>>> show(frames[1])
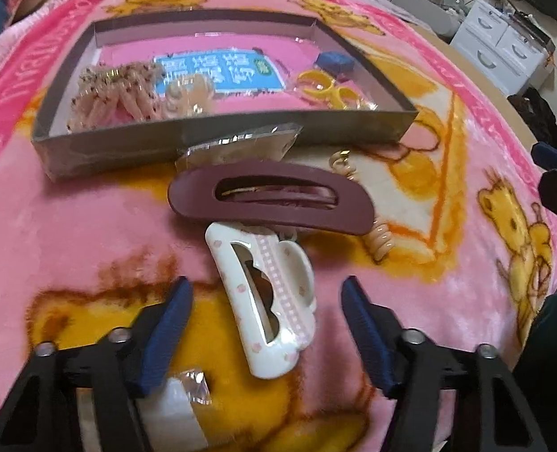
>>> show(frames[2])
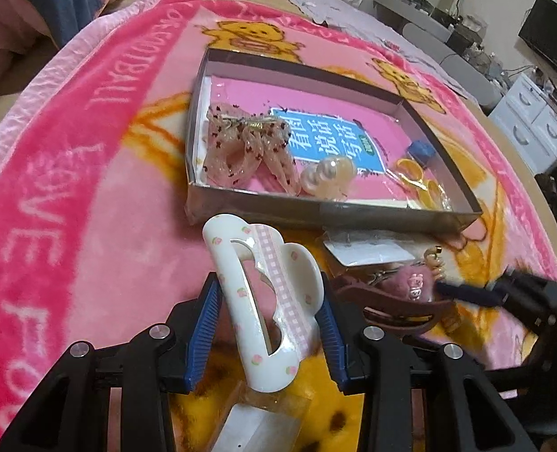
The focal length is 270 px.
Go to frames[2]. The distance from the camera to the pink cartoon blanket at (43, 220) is 13.9 cm.
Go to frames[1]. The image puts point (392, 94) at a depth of 23.6 cm.
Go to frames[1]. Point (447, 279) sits 16.9 cm from the camera.
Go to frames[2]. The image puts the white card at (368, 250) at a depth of 19.9 cm.
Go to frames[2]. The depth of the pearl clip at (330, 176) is 19.3 cm.
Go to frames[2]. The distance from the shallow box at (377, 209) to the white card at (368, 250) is 3.1 cm.
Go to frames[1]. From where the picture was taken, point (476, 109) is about 39.1 cm away.
